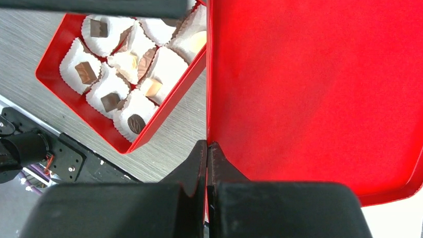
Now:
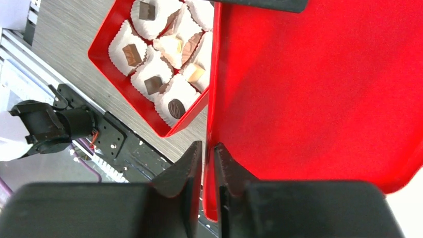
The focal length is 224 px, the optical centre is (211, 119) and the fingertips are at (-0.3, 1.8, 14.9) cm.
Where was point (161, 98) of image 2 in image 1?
[120, 114]
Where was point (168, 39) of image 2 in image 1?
[122, 55]
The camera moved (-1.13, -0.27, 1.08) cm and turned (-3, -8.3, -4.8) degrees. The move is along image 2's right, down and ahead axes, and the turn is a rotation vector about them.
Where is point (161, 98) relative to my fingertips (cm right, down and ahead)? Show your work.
In image 1: (120, 114)
Lens distortion: small
With the camera's turn undone = (120, 114) rotated by (3, 8.3, 4.8) degrees = (157, 97)
Disparity in x = 157 - 161 = -4 px, too small to triangulate
Depth ≈ 38.5 cm
Right of the camera = (x - centre x) * depth / focal length = (161 - 211) * 38.5 / 224 = -8.6 cm
Down from the camera = (y - centre y) * depth / focal length = (98 - 119) * 38.5 / 224 = -3.6 cm
From the fingertips = (right, down, depth) - fingertips = (-8.6, -3.6, 38.5) - (-0.3, 1.8, 14.9) = (-8.3, -5.4, 23.6) cm
Would the fingertips close on that exact spot? no
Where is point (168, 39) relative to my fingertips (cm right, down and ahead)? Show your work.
In image 1: (122, 55)
Lens distortion: small
With the camera's turn undone = (122, 55) rotated by (3, 8.3, 4.8) degrees = (162, 39)
Disparity in x = 162 - 168 = -6 px, too small to triangulate
Depth ≈ 35.3 cm
Right of the camera = (x - centre x) * depth / focal length = (168 - 211) * 35.3 / 224 = -6.8 cm
Down from the camera = (y - centre y) * depth / focal length = (39 - 119) * 35.3 / 224 = -12.6 cm
From the fingertips = (right, down, depth) - fingertips = (-6.8, -12.6, 35.3) - (-0.3, 1.8, 14.9) = (-6.5, -14.4, 20.4) cm
Would the fingertips close on that exact spot? no
